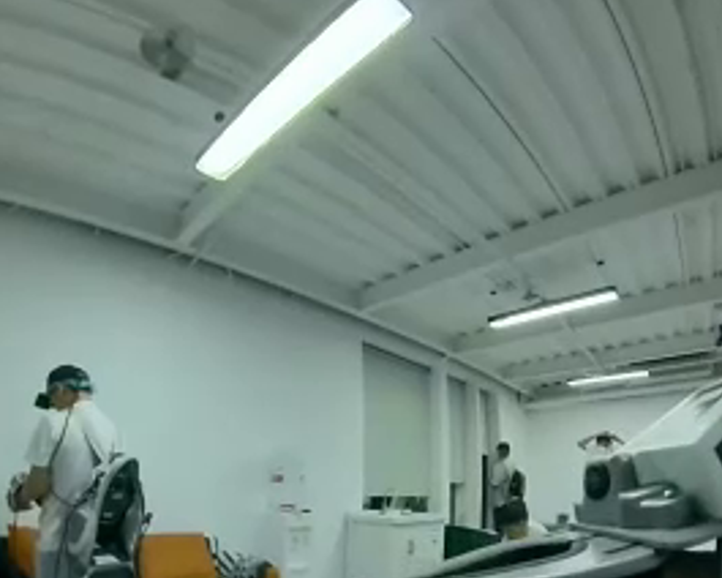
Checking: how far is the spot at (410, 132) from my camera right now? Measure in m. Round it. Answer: 2.48
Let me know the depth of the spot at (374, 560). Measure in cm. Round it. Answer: 309
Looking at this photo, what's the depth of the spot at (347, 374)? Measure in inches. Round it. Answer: 155
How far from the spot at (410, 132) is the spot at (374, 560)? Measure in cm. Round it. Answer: 318
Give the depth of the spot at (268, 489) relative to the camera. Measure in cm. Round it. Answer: 272
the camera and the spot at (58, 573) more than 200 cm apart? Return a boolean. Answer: False
